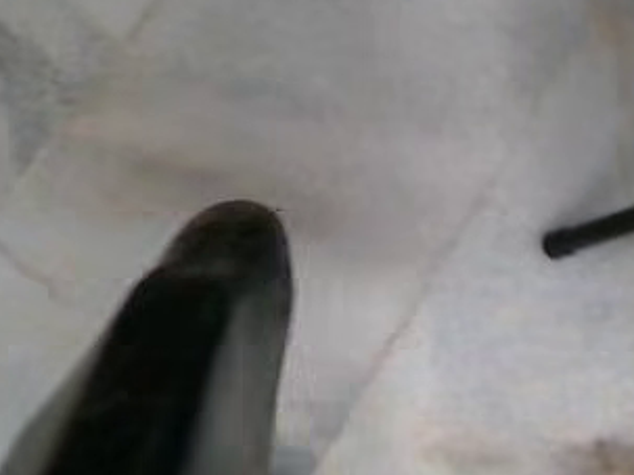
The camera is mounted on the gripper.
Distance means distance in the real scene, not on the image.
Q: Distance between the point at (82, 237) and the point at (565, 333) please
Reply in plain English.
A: As the crow flies, the point at (82, 237) to the point at (565, 333) is 39.4 cm.
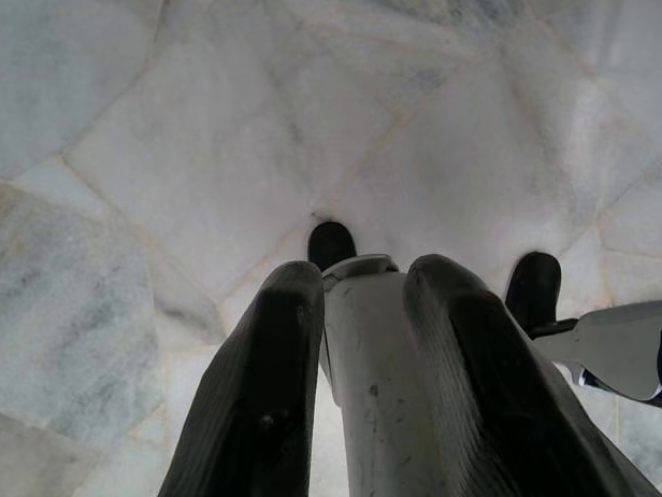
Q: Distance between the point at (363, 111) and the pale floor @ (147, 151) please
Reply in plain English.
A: As the crow flies, the point at (363, 111) to the pale floor @ (147, 151) is 32.4 cm.
